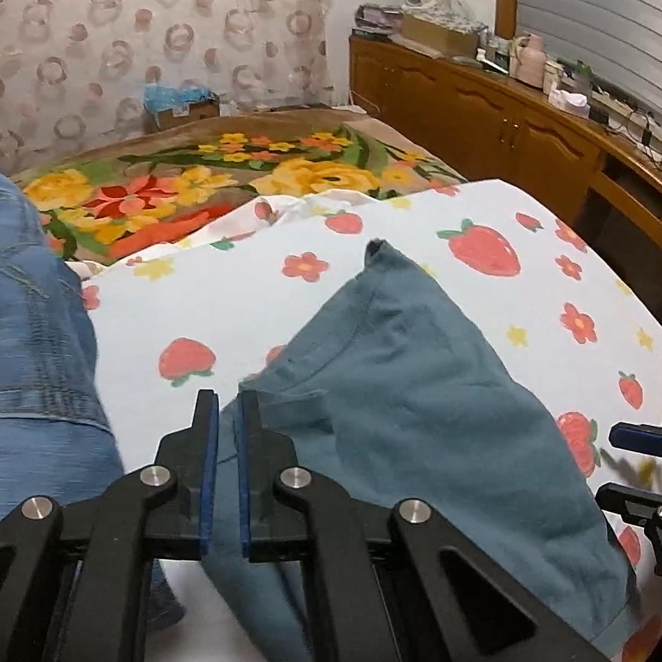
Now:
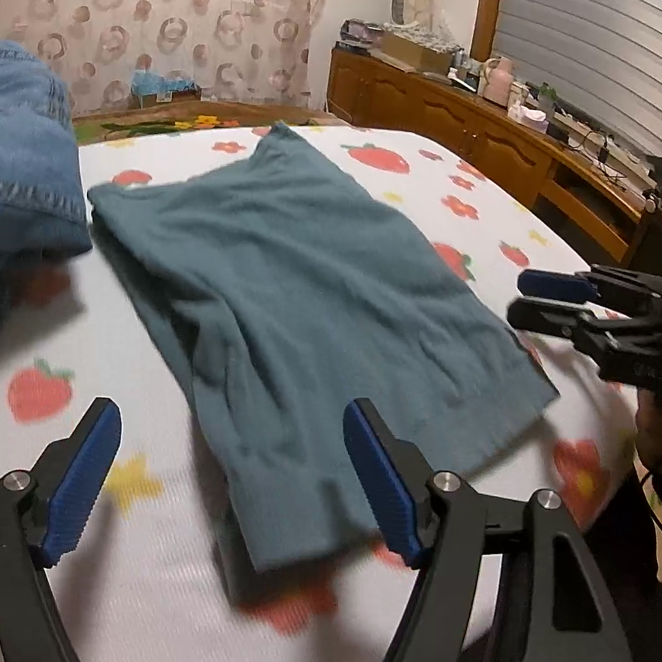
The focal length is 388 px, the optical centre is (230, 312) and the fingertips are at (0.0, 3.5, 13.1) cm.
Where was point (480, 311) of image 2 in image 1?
[608, 554]
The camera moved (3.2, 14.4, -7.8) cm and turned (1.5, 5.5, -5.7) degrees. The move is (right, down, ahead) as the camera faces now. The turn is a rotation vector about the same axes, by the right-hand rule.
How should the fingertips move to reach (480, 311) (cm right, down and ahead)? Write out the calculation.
Match in image 1: (608, 554)
Lens distortion: too large to triangulate
Depth ≈ 18.8 cm
Right of the camera ≈ 14.2 cm
Down from the camera ≈ 0.0 cm
From the fingertips = (right, down, depth) − fingertips = (14.2, 0.0, 18.8) − (0.0, 3.5, 13.1) = (14.2, -3.5, 5.7) cm
Would the fingertips close on that exact spot? no
